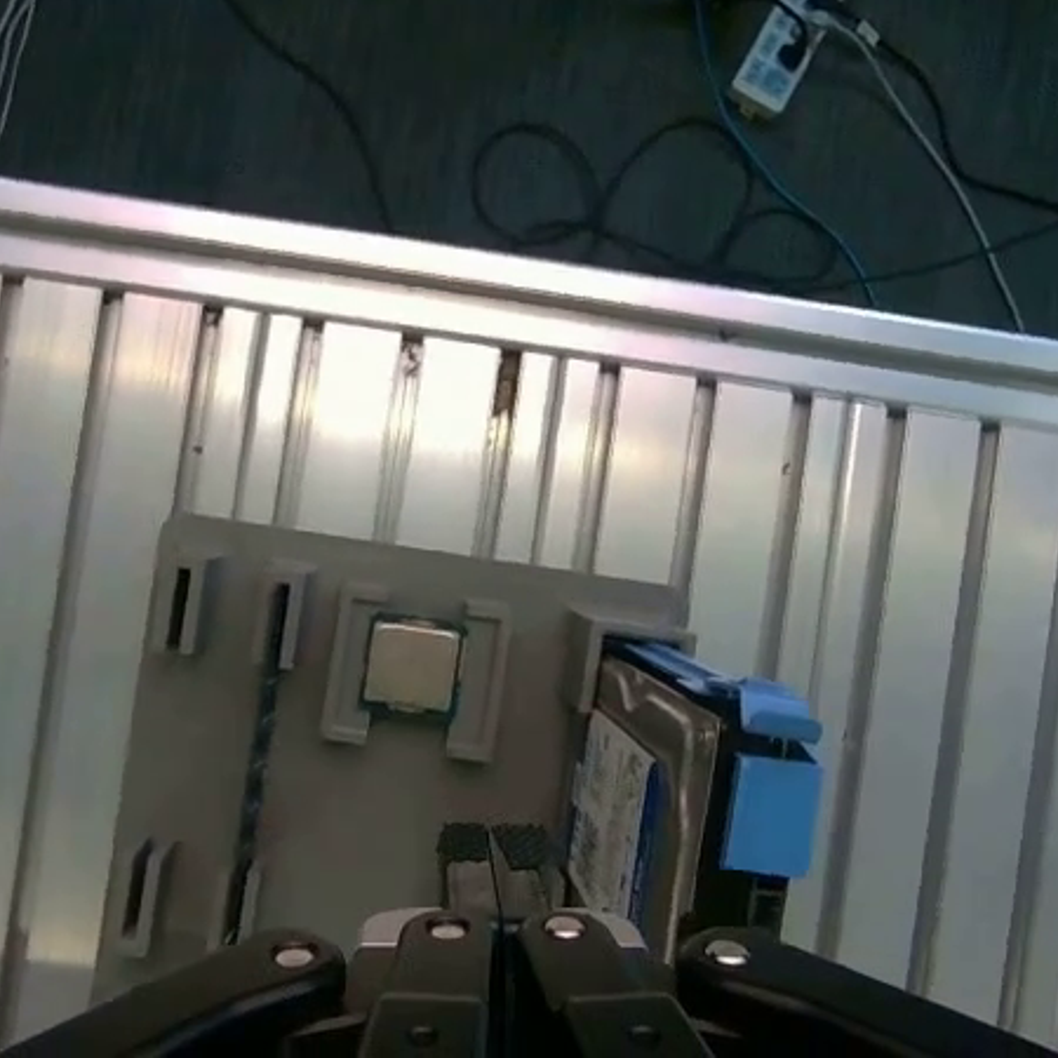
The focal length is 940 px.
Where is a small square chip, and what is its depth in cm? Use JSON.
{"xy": [412, 666], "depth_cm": 34.7}
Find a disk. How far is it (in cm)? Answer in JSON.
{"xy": [643, 807], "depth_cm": 25.7}
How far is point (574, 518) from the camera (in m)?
0.371
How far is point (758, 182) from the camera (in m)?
1.233
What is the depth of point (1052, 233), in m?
1.251
